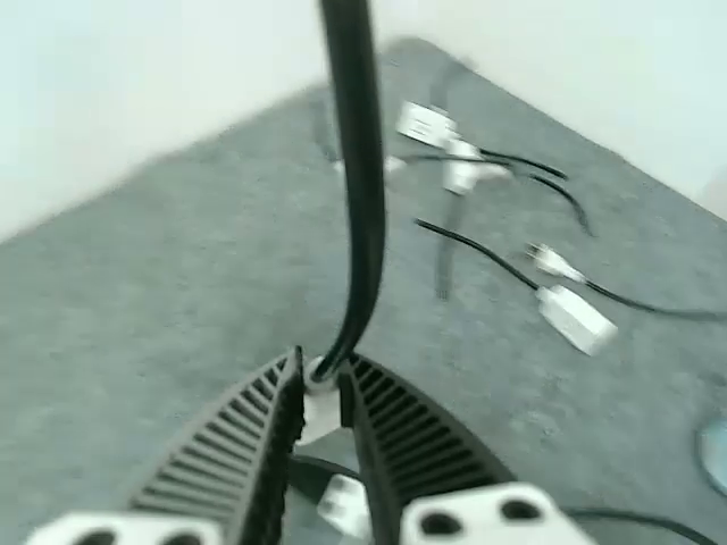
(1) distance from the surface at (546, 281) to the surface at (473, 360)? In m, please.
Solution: 0.097 meters
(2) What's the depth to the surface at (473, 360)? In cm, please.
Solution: 37.8 centimeters
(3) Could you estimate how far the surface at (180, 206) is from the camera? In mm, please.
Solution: 434 millimeters
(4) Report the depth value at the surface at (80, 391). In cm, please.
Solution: 34.4 centimeters
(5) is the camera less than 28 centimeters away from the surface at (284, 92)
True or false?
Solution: False
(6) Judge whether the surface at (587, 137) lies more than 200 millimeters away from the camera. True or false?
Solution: True
